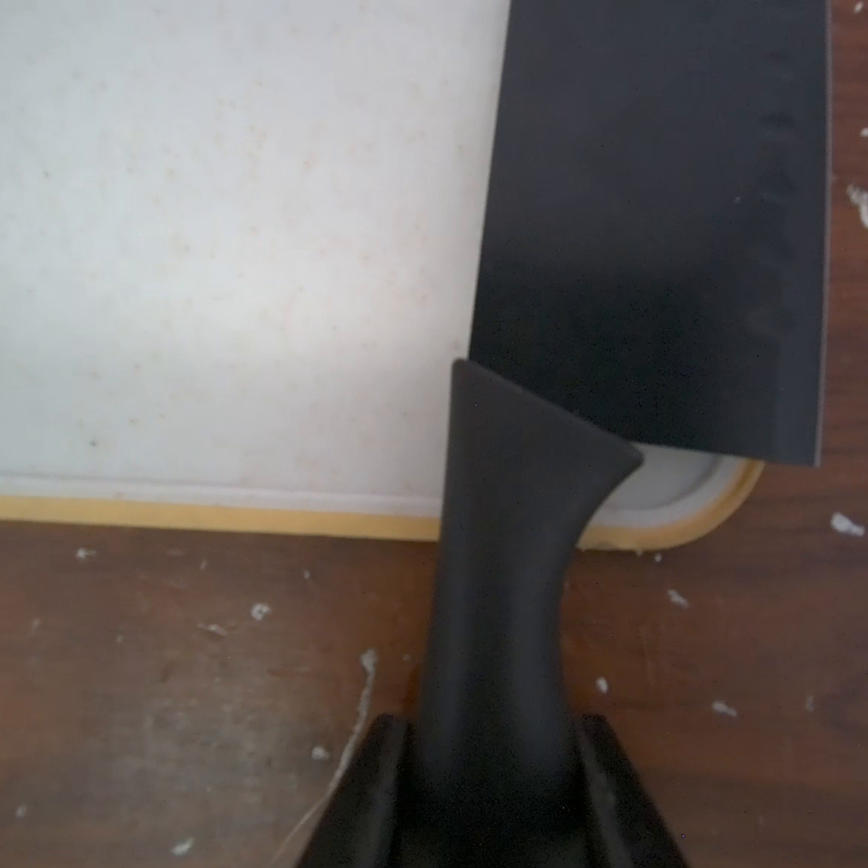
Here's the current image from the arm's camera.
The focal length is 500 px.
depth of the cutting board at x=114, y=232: 108 millimetres.
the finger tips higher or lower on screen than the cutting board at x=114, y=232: Lower.
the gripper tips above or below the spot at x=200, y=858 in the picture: Above.
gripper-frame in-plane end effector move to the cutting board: 78 millimetres left, 78 millimetres up.
